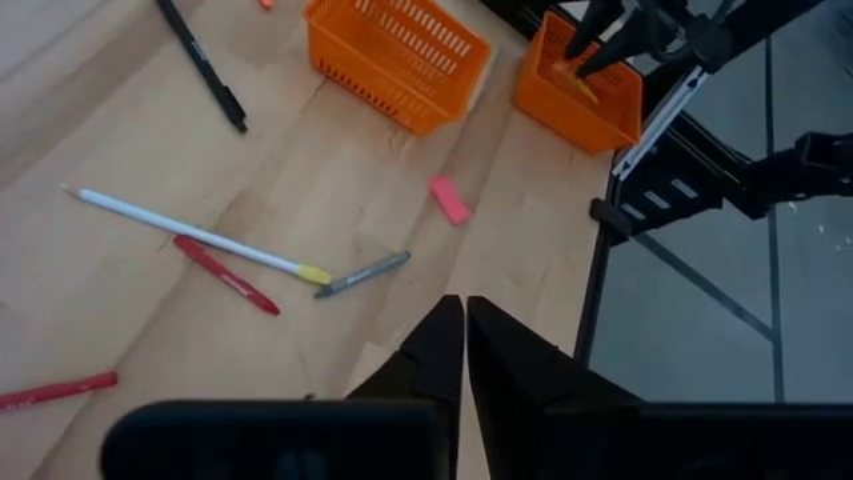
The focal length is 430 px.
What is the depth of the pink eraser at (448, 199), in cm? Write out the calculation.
True size ≈ 5.2 cm
Edge pixels: (434, 176), (463, 223)
Apparent size = √((463 - 434)² + (223 - 176)²) = 55 px
Distance from the camera = focal length × true size / apparent size = 430 × 5.2 / 55 = 40.7 cm
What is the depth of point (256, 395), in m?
0.293
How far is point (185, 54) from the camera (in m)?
0.344
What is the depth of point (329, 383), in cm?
31.6
